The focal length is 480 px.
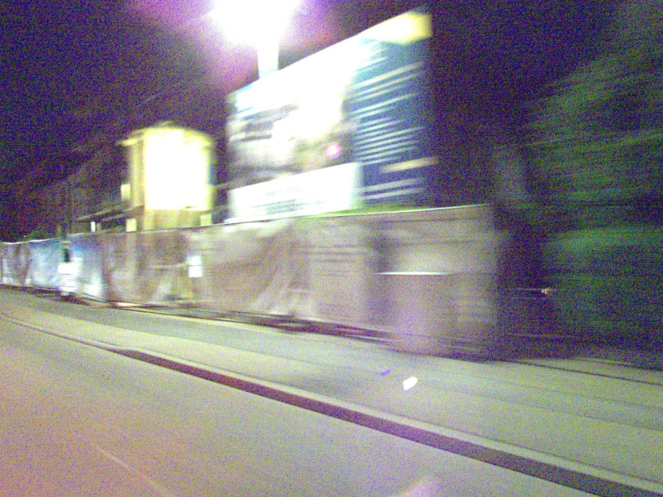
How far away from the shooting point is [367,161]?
806 cm

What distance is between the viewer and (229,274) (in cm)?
955

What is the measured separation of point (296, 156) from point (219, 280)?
2.87m

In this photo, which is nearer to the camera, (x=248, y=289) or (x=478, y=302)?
(x=478, y=302)

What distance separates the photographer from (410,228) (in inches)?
268

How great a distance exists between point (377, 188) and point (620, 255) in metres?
3.68

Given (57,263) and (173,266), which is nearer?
(173,266)

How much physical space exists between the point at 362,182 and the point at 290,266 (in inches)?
76.3

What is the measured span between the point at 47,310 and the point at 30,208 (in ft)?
128

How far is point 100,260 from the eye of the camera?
12.7 meters

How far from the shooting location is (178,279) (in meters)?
10.7

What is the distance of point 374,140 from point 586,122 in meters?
3.19

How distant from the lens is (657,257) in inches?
208

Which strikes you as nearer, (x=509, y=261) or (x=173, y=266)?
(x=509, y=261)

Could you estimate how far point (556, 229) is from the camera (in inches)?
301

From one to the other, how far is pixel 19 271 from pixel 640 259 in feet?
71.4

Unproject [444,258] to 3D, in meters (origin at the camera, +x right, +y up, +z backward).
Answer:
(1.53, -0.12, -6.44)

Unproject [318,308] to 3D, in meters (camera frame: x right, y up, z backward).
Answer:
(-0.21, -0.98, -8.12)

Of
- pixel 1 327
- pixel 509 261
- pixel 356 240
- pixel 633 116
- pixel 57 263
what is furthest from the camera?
pixel 57 263

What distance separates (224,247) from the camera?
9627mm

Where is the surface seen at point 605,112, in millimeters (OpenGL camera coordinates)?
(3316, 1608, -5725)

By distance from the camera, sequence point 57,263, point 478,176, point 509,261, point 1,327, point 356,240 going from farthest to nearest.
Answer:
point 57,263 > point 478,176 > point 1,327 > point 356,240 > point 509,261

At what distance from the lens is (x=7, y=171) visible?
5448 cm
